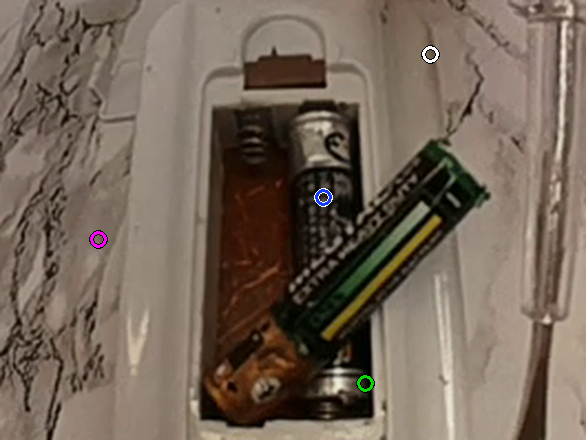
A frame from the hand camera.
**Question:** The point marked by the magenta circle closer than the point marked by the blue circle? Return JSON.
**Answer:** {"result": false}

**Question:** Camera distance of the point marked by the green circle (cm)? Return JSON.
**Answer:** {"result_cm": 9.3}

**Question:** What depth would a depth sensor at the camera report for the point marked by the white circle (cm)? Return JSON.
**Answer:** {"result_cm": 11.8}

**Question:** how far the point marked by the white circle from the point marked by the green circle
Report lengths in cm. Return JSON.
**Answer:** {"result_cm": 5.5}

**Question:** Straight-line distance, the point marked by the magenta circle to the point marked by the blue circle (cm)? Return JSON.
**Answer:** {"result_cm": 10.5}

